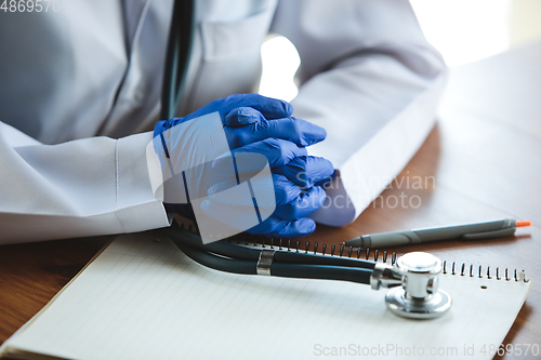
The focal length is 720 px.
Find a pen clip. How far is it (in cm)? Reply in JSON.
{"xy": [490, 234], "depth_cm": 54.8}
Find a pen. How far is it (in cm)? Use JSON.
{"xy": [439, 234], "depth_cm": 54.3}
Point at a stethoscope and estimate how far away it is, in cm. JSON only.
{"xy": [318, 266], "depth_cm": 48.0}
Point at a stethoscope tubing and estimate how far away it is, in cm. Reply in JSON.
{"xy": [278, 264], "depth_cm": 48.7}
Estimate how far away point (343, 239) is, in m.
0.549
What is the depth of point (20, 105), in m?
0.635
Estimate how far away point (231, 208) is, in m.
0.535
